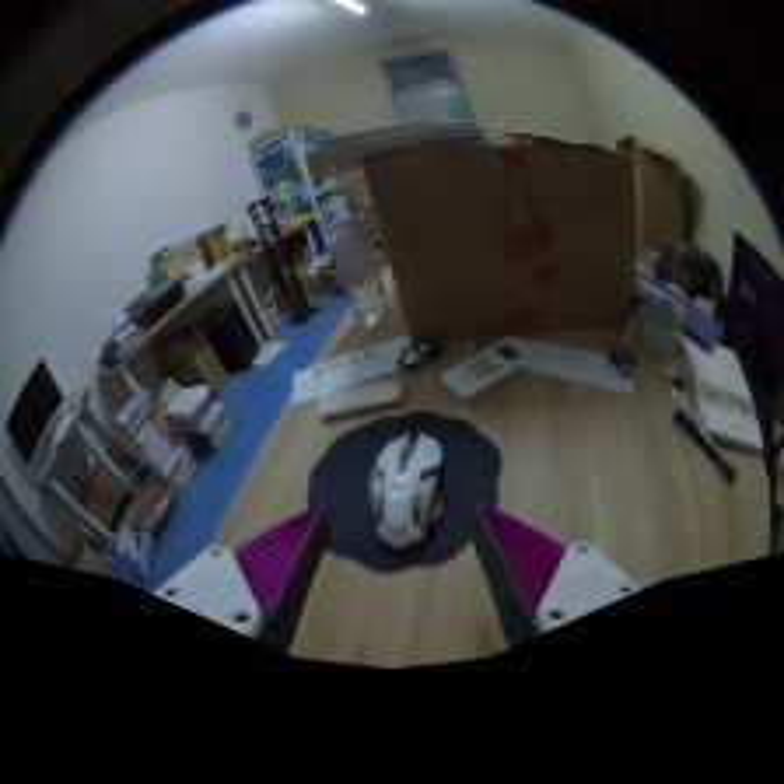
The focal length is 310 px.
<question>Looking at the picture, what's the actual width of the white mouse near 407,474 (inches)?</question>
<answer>2.4</answer>
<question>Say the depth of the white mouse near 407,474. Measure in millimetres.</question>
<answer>280</answer>
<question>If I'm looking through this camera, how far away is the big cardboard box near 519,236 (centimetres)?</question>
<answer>35.9</answer>
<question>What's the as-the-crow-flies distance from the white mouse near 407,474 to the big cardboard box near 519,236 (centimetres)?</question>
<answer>34.4</answer>
